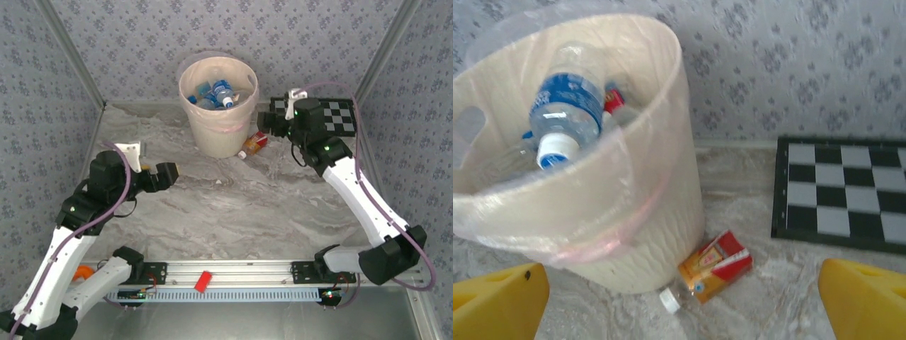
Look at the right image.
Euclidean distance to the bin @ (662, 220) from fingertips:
18.5 centimeters.
